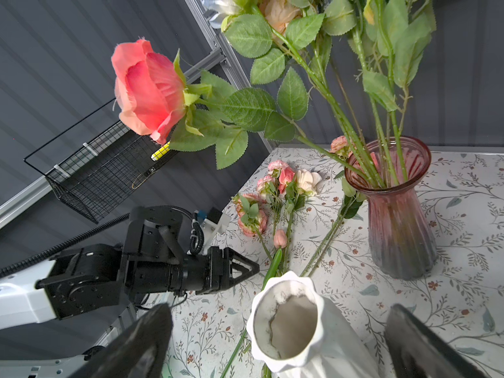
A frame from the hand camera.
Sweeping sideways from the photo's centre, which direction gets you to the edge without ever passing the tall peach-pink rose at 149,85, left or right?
right
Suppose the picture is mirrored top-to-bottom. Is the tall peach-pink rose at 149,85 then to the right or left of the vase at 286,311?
left
